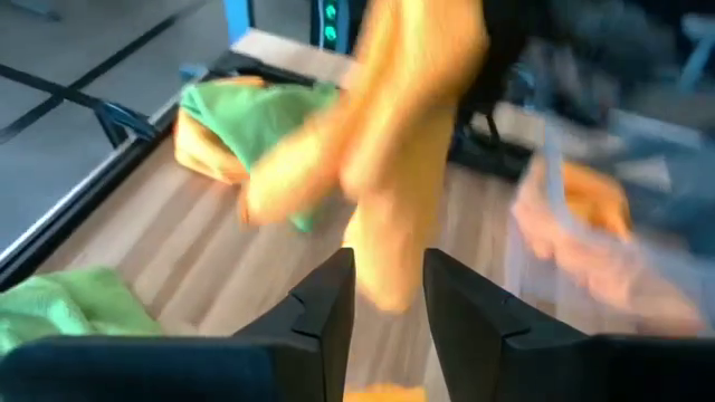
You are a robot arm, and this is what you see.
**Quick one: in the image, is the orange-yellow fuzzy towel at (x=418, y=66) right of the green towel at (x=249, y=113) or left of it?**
right

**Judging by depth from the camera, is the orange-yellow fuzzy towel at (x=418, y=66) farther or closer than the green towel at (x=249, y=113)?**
closer

